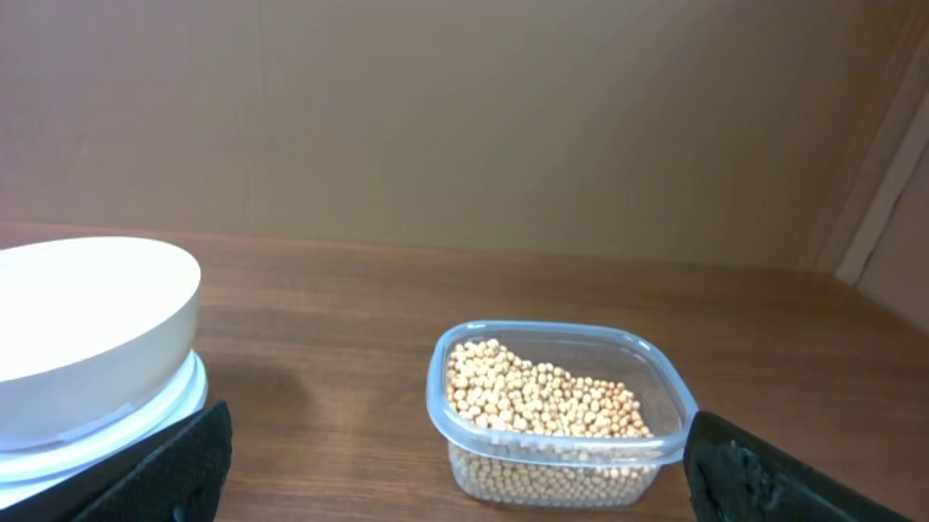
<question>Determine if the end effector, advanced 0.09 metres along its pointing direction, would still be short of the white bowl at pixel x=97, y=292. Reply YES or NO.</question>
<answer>YES.</answer>
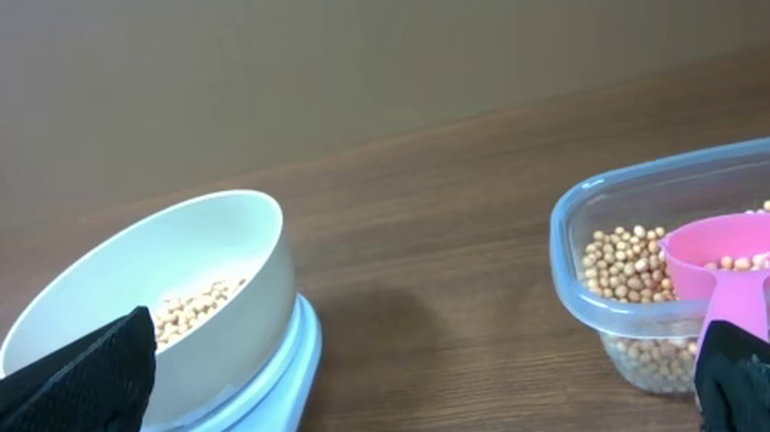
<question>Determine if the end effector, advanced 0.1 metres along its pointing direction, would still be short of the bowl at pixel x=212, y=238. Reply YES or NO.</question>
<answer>YES.</answer>
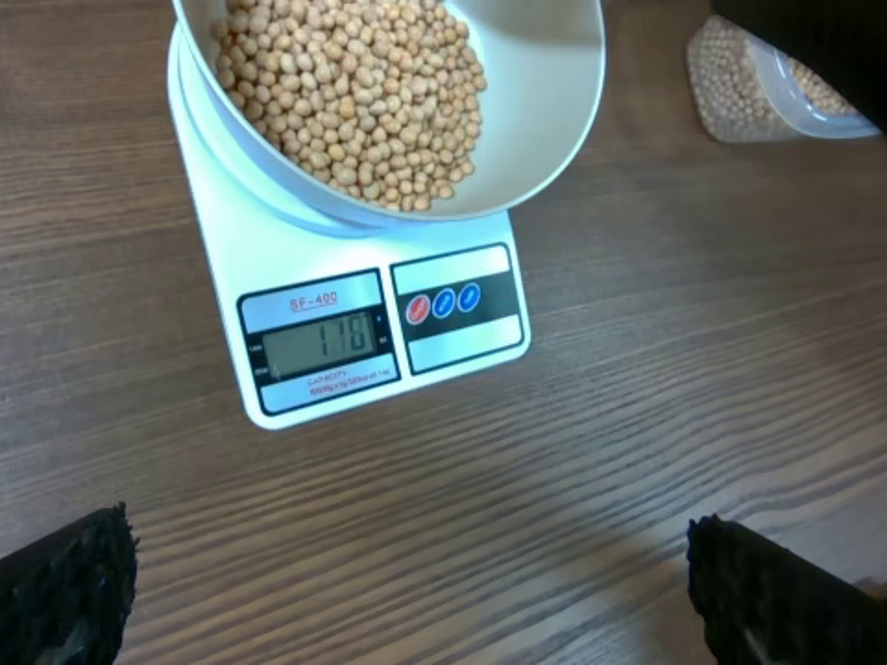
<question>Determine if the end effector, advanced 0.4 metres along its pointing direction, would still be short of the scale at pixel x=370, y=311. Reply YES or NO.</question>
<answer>NO.</answer>
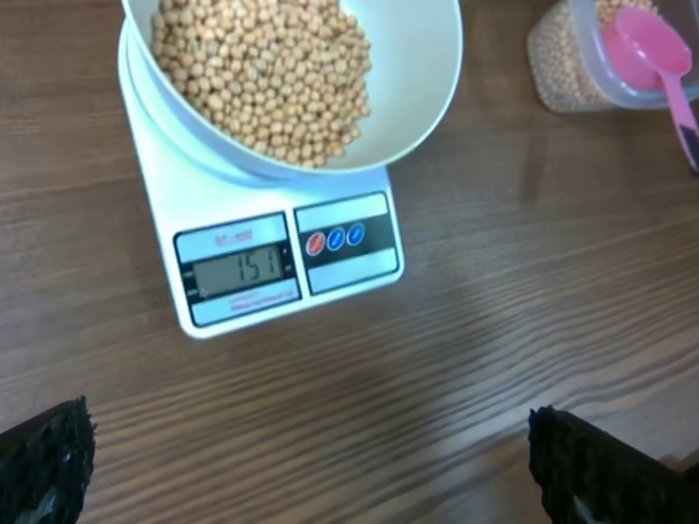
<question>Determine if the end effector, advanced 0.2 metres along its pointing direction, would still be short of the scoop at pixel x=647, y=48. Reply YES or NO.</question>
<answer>YES.</answer>
